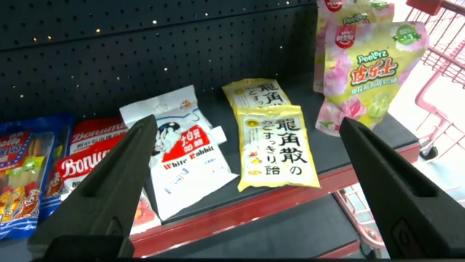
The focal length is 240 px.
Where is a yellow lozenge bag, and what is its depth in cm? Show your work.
Location: (277, 159)
Edges: (240, 149), (308, 145)
Size in pixels = √((308 − 240)² + (149 − 145)²) = 68 px
True size ≈ 12.1 cm
Distance = focal length × true size / size in pixels = 240 × 12.1 / 68 = 42.7 cm
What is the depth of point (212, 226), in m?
0.378
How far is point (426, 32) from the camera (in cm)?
38.5
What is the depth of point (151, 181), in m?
0.383
